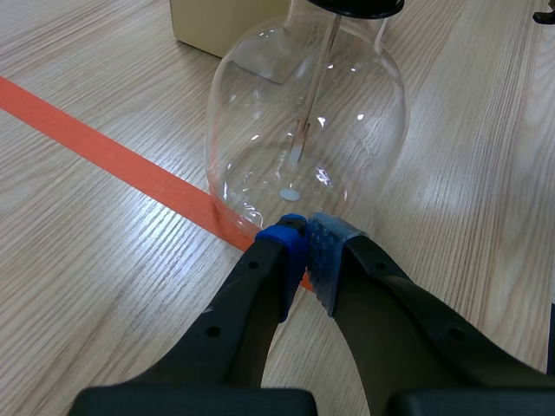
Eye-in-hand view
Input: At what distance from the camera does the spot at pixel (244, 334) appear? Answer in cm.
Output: 6.8 cm.
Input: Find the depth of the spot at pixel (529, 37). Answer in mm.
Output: 355 mm.
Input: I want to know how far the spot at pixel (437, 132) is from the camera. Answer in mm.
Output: 254 mm.
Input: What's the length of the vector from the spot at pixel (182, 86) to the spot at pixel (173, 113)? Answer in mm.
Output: 29 mm.
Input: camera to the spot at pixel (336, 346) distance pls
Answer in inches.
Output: 6.4 in.
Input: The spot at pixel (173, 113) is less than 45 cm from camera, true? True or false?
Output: True.
